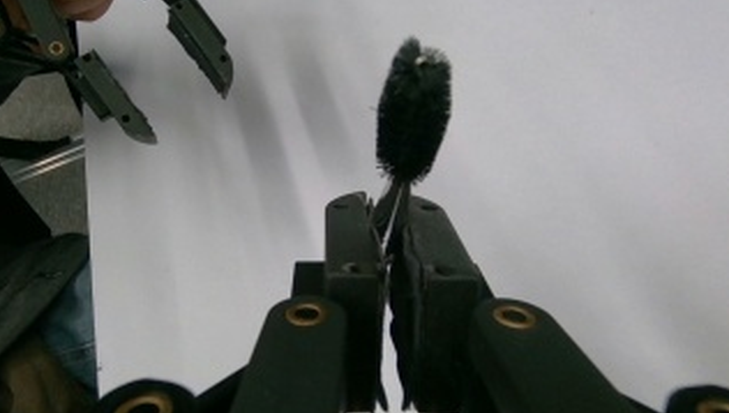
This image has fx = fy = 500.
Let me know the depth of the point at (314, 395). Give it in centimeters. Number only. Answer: 5.5
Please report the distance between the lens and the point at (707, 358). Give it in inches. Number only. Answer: 7.9
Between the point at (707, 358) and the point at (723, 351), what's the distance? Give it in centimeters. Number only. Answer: 0.7
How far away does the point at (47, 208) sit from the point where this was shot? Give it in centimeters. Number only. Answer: 118.3
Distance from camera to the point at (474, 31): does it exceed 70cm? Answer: No.
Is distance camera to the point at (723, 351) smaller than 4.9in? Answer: No.
